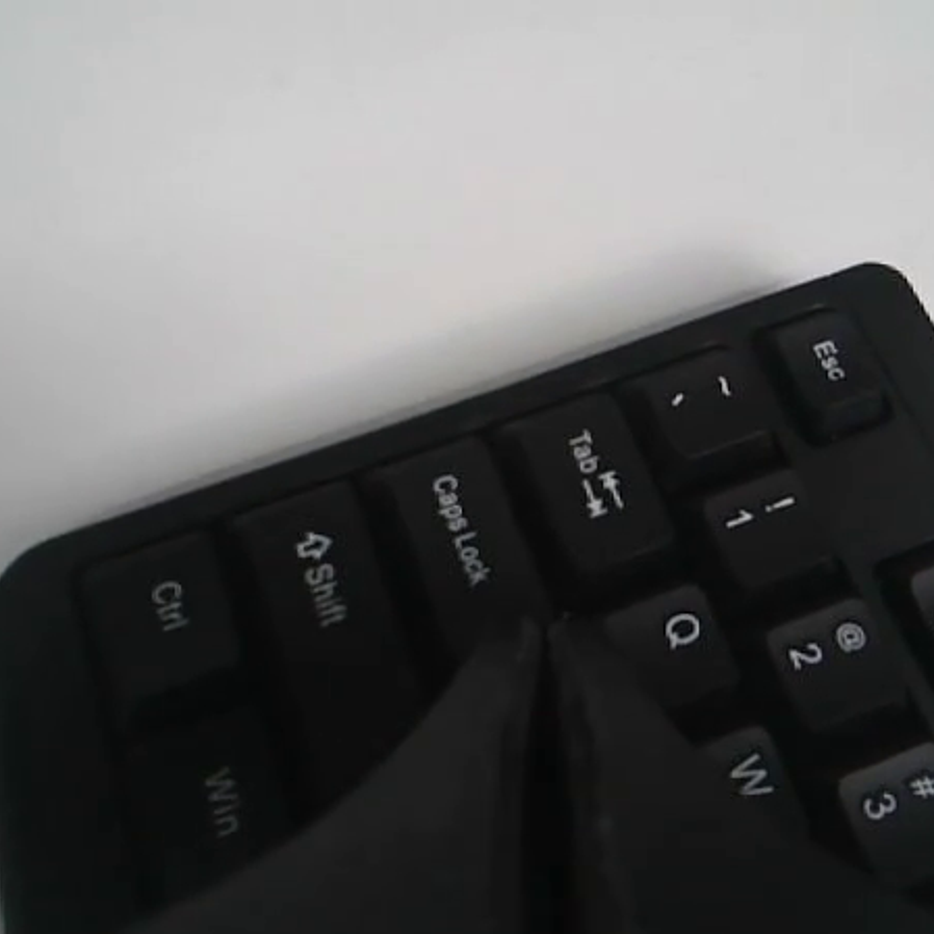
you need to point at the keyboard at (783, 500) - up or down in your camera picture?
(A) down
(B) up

(B) up

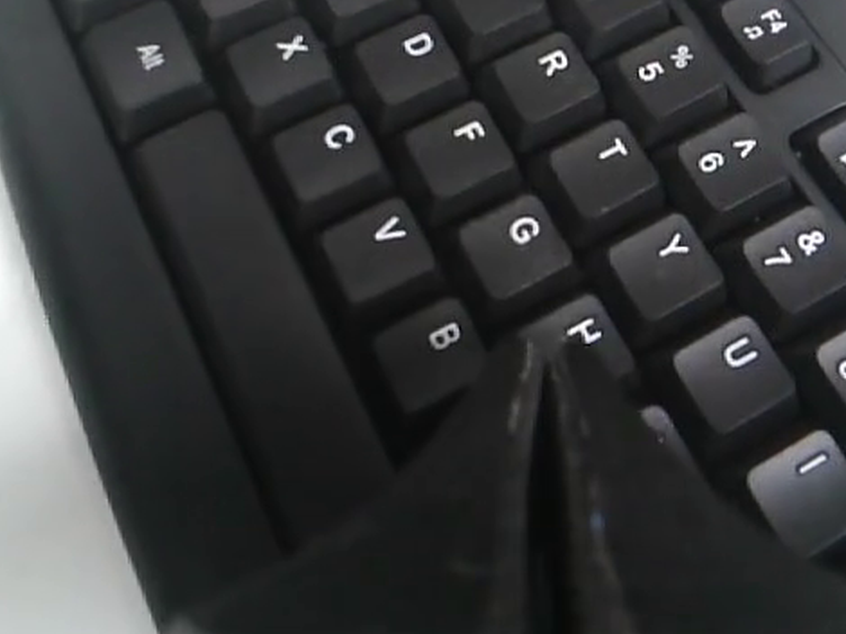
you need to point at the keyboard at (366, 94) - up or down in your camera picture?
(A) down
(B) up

(B) up

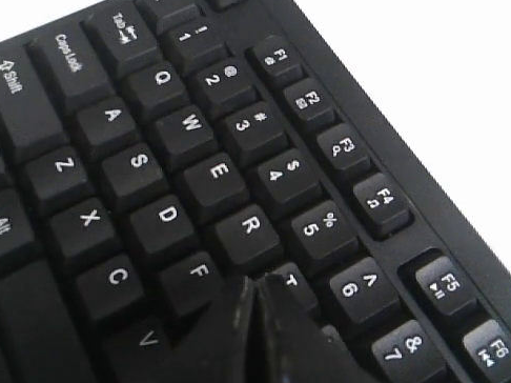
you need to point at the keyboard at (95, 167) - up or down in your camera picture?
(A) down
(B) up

(B) up

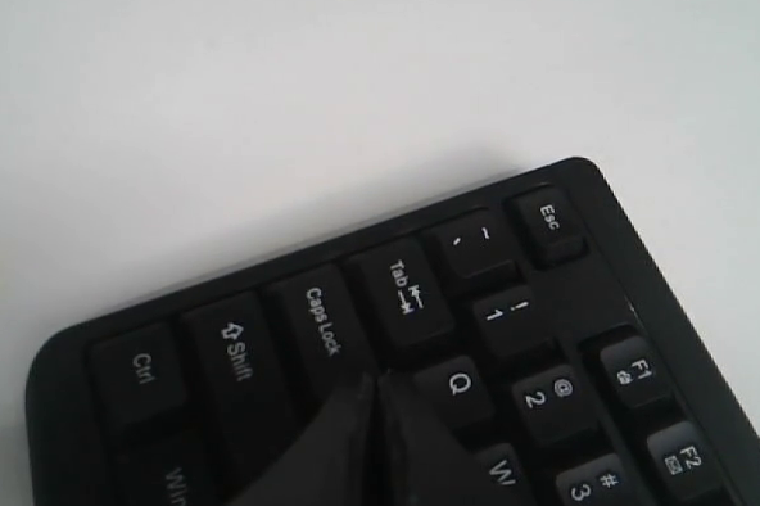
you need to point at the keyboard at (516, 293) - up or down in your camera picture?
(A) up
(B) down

(A) up

